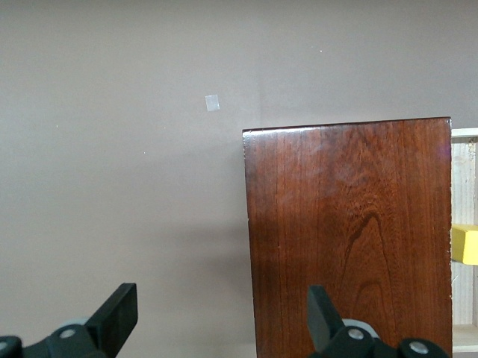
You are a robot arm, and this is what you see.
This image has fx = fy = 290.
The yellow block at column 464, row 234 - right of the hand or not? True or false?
true
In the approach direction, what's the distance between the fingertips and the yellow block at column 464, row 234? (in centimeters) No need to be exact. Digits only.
23
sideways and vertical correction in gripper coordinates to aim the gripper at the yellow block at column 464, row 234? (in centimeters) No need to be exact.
right 32 and down 3
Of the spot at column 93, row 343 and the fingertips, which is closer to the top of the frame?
the fingertips
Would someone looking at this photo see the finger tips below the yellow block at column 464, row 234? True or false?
true
